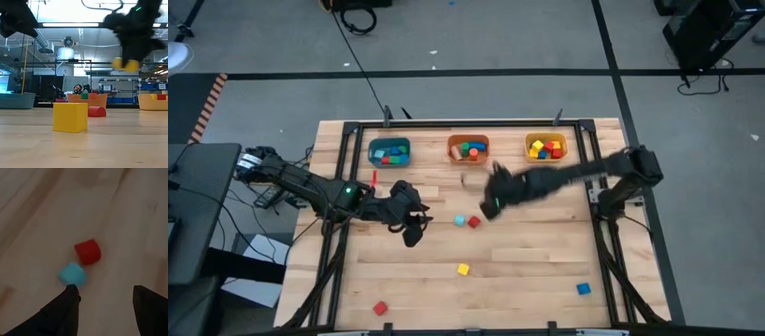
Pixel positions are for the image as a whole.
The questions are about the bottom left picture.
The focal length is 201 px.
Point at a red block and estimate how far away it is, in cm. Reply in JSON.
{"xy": [88, 251], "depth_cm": 31.2}
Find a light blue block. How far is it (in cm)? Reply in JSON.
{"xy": [72, 274], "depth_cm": 29.0}
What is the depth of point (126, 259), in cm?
34.3
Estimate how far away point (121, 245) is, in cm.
35.5
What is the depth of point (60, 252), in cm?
32.3
